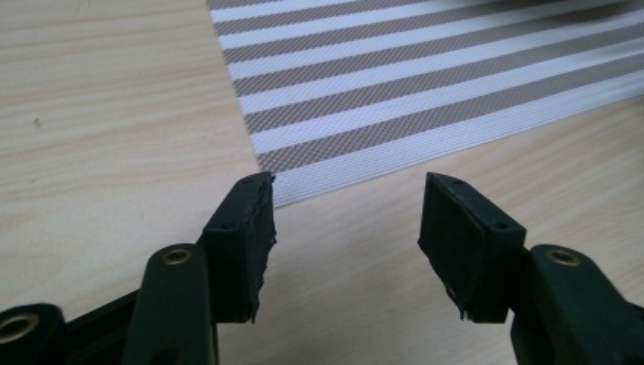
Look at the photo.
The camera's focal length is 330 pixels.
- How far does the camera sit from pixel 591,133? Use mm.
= 162
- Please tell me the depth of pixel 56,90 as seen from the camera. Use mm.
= 149
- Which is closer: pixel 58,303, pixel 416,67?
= pixel 58,303
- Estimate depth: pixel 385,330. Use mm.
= 110
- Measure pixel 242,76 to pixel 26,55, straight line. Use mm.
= 104
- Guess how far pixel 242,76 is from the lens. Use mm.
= 161
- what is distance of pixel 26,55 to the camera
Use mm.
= 158
